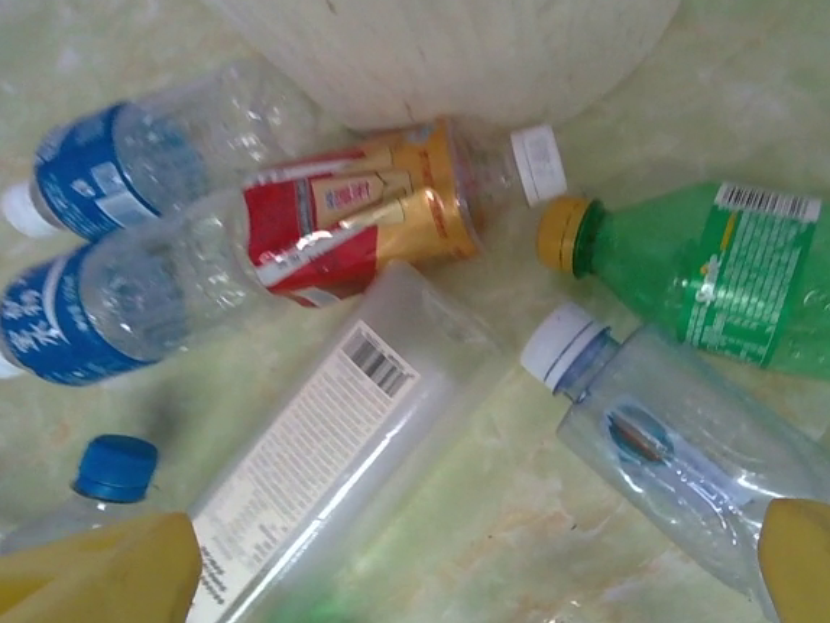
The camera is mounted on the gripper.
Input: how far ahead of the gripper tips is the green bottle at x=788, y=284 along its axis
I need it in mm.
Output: 90 mm
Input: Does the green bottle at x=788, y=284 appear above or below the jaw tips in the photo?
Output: above
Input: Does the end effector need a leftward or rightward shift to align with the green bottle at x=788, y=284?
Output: right
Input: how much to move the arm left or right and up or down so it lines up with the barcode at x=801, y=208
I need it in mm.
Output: 105 mm right and 28 mm up
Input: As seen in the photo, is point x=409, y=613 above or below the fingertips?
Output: below
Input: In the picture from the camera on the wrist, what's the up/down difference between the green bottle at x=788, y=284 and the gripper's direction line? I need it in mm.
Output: 9 mm up
